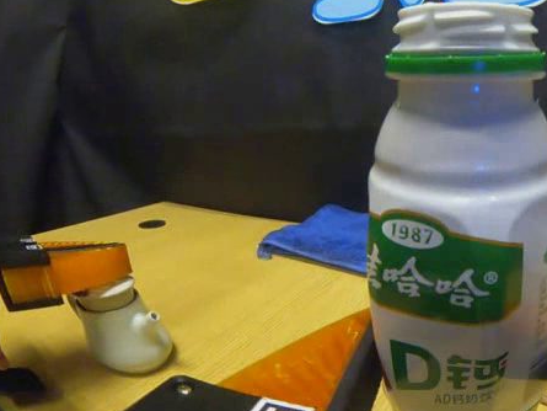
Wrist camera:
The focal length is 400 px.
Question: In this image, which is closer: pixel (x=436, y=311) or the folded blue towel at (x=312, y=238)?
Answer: pixel (x=436, y=311)

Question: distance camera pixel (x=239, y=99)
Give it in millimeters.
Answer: about 681 millimeters

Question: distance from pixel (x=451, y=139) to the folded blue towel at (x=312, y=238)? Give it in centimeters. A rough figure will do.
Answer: about 46 centimeters

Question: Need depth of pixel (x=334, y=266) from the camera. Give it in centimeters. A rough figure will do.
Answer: about 49 centimeters

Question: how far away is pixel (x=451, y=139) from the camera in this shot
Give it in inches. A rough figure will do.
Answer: about 3 inches

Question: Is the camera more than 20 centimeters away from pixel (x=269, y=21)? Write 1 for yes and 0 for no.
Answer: 1

